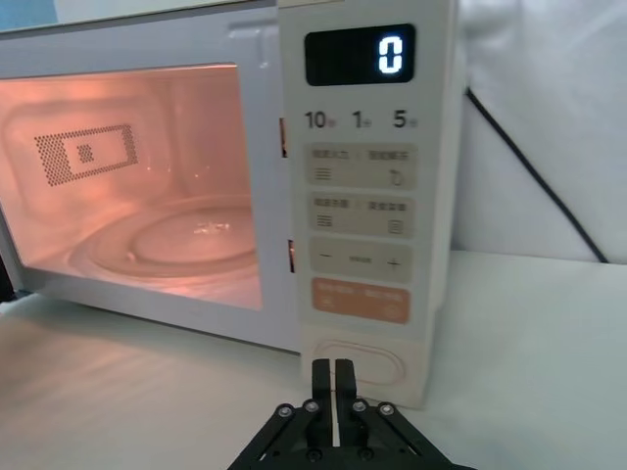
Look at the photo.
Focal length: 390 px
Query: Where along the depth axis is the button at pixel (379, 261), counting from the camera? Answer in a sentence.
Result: The camera is 0.211 m from the button at pixel (379, 261).
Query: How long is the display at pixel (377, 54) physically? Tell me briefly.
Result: Roughly 0.051 m.
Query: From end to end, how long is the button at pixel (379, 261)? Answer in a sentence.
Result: It comes to about 0.057 m.
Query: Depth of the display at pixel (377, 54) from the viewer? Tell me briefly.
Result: About 0.173 m.
